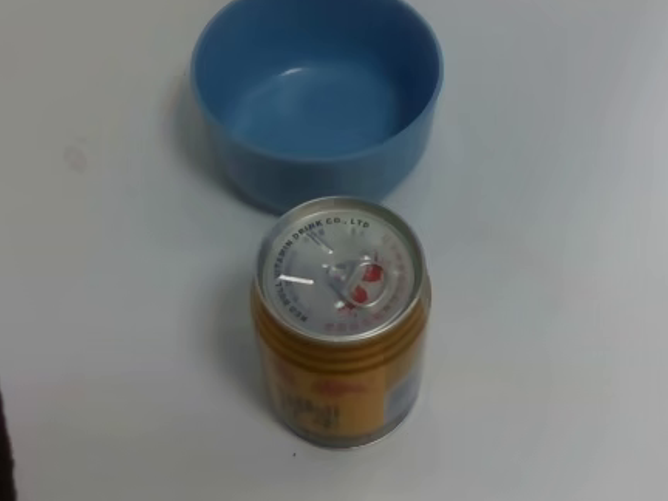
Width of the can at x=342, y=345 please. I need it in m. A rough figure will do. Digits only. 0.06
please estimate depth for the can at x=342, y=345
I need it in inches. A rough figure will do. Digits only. 12
